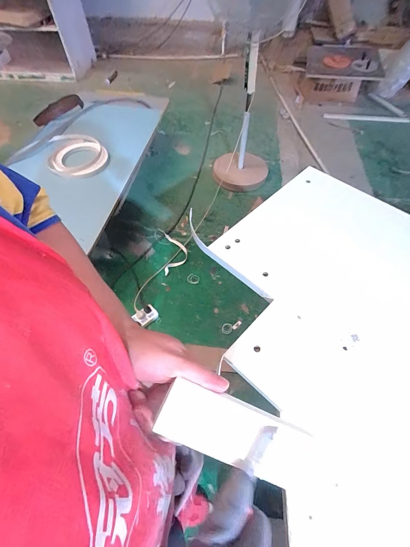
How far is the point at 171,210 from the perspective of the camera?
5.804 feet

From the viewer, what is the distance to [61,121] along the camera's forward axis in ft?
5.25

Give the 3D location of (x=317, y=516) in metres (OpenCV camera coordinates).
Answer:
(0.139, 0.301, 0.337)

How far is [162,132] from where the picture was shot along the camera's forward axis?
2116 millimetres

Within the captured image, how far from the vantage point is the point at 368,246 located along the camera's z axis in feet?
2.12

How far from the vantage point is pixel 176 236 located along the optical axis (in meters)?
1.65

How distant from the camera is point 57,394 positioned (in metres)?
0.14

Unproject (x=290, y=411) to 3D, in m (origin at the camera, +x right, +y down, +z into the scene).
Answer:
(0.125, 0.202, 0.397)

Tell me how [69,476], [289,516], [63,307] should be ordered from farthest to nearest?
[289,516] > [63,307] > [69,476]

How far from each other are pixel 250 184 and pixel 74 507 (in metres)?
1.85

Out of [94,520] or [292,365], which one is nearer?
[94,520]

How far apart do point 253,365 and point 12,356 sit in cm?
35.5

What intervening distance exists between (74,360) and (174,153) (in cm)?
212.0

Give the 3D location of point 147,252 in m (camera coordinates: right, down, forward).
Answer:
(-0.336, -0.125, 1.593)

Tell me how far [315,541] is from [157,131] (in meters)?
2.33

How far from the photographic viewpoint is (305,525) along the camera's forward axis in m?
0.33

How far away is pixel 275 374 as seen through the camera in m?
0.42

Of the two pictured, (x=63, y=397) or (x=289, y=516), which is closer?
(x=63, y=397)

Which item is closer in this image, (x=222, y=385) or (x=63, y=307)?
(x=63, y=307)

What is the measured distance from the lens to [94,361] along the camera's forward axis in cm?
17.8

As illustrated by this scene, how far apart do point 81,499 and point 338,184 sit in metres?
0.75

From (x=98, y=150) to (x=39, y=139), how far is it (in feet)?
1.31

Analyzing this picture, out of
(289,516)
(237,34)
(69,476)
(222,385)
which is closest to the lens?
(69,476)
